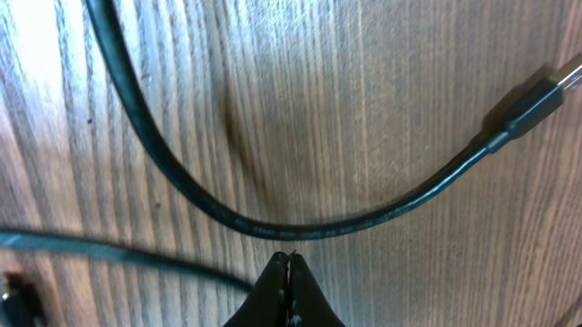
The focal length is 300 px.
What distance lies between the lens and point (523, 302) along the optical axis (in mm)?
145

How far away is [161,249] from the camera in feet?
0.401

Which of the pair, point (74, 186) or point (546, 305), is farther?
point (546, 305)

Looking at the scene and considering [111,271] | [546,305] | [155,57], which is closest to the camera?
[155,57]

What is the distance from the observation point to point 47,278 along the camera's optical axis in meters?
0.122

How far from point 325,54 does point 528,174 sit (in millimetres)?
102

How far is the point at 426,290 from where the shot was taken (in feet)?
0.453

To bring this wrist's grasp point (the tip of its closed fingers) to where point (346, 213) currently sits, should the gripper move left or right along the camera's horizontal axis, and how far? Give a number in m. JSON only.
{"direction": "right", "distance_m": 0.024}

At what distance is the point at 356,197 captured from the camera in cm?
12.2

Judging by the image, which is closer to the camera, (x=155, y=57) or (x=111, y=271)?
(x=155, y=57)

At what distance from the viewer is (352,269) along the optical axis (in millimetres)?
132

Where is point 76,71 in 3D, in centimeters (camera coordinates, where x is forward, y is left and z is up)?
(10.1, 7.4, 3.2)

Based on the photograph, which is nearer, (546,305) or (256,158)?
(256,158)

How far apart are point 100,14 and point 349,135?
0.095 meters

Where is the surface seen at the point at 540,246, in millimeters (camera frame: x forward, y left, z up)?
(136, -116, -38)

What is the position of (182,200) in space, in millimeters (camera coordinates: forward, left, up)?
(117, 43, -14)

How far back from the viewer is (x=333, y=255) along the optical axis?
0.129 meters

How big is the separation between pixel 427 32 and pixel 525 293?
0.135 metres

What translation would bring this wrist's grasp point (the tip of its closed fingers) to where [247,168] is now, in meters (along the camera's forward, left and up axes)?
(0.020, 0.016, 0.032)

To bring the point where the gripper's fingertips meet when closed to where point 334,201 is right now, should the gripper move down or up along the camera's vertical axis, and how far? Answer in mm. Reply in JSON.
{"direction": "up", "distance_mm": 19}

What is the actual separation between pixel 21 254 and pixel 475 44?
19.6 centimetres

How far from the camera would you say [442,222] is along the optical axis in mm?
129

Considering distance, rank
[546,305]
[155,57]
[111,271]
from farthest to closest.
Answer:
[546,305], [111,271], [155,57]

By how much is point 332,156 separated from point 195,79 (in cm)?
5.8

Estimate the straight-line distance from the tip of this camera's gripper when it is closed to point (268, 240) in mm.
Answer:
31

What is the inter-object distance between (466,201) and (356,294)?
0.211ft

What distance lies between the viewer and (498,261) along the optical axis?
0.137 m
